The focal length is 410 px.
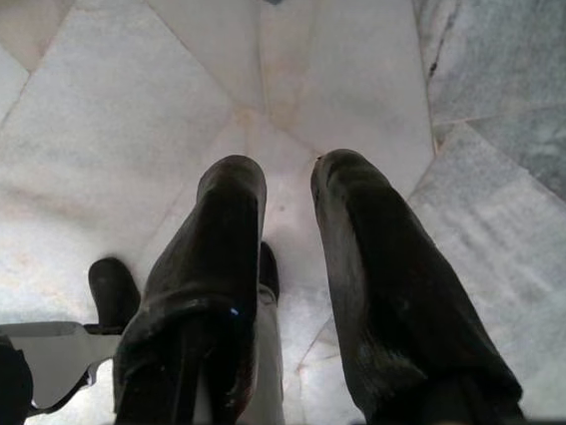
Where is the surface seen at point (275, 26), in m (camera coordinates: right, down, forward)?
(-0.013, -0.299, 0.639)

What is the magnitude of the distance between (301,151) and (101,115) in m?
0.340

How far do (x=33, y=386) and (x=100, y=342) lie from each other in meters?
0.121

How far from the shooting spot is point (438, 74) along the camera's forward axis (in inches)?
25.20

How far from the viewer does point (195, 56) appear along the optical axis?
64.7 centimetres

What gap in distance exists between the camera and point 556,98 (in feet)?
2.104

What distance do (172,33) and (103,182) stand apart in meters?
0.270

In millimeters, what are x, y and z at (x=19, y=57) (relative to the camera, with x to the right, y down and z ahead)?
(-445, -262, 662)

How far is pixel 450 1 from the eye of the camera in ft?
2.079

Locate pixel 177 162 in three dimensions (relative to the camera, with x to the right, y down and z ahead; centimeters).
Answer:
(-17.4, -8.3, 65.6)

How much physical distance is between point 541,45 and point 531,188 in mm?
227

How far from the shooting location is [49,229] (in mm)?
672

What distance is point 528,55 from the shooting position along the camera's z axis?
25.07 inches

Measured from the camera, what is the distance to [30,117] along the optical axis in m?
0.666

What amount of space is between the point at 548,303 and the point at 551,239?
105mm

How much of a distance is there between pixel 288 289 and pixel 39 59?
0.573 meters

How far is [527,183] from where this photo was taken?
64.8cm

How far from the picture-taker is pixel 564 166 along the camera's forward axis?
64.3cm
